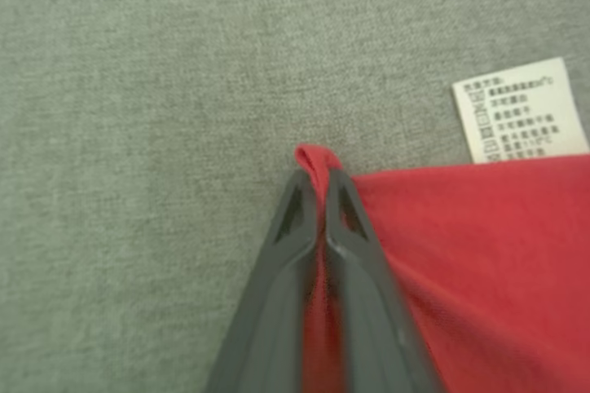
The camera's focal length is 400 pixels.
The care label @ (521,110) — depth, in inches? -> ~3.8 inches
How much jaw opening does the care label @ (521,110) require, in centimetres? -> ~3.0 centimetres
